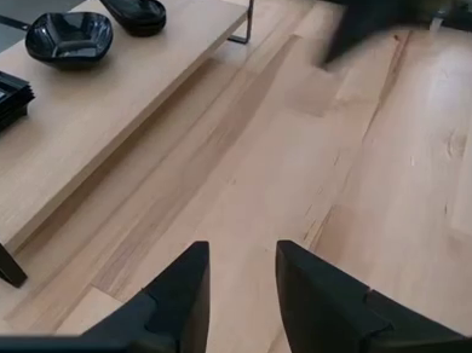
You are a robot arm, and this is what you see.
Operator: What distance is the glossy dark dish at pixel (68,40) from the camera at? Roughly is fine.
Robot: around 388 millimetres
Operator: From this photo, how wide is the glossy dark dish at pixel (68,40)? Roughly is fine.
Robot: around 87 millimetres
